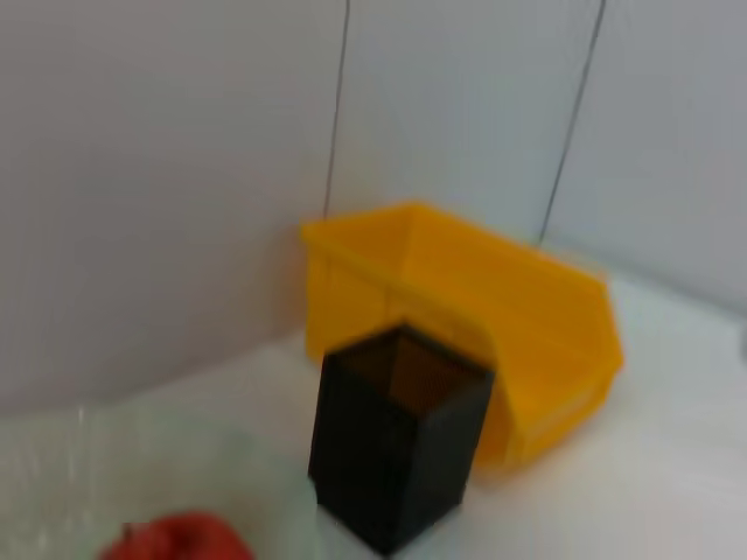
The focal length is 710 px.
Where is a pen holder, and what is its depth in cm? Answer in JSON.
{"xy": [397, 448], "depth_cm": 37.4}
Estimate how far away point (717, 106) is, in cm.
75.1
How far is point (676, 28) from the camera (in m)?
0.759
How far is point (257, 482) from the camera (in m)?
0.395
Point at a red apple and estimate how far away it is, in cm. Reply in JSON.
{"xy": [176, 543], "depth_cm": 32.5}
